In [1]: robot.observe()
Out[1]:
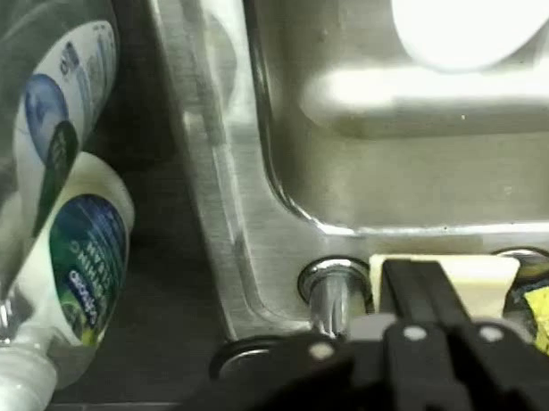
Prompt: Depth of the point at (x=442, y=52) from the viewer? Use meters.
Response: Somewhere near 0.201 meters.

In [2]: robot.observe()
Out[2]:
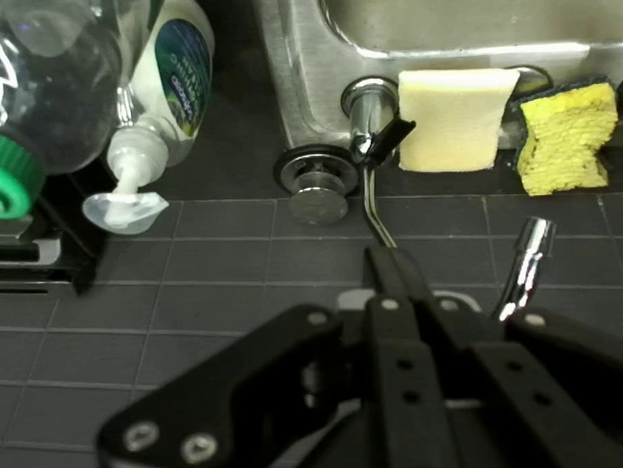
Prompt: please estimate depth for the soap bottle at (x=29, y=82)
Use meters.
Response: Around 0.154 meters.

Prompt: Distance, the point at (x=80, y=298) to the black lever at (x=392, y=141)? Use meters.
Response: Looks like 0.319 meters.

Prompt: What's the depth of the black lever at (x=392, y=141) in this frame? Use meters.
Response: Roughly 0.332 meters.

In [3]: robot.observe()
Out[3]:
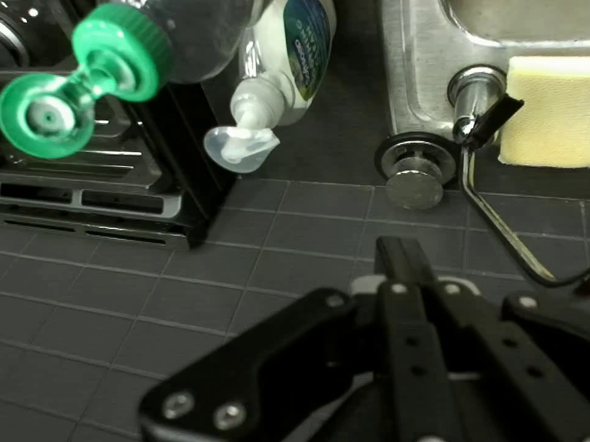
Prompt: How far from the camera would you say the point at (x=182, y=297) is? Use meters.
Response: Close to 0.447 meters.

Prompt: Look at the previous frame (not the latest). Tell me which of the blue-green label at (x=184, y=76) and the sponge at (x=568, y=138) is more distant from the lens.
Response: The farther one is the sponge.

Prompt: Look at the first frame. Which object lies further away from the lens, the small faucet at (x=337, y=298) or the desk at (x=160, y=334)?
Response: The desk is further away.

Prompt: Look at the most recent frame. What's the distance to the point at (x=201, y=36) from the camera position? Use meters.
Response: The camera is 0.165 meters from the point at (x=201, y=36).

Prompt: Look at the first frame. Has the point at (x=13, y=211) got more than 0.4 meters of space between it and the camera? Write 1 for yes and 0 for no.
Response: 0

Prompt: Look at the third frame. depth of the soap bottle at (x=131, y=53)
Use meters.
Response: It's about 0.143 meters away.

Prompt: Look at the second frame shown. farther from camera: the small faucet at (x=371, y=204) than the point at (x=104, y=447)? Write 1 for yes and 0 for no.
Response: 1

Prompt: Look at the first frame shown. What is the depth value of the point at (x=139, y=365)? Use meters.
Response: 0.453 meters from the camera.

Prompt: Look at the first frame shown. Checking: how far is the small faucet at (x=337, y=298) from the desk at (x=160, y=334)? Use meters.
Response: Close to 0.132 meters.

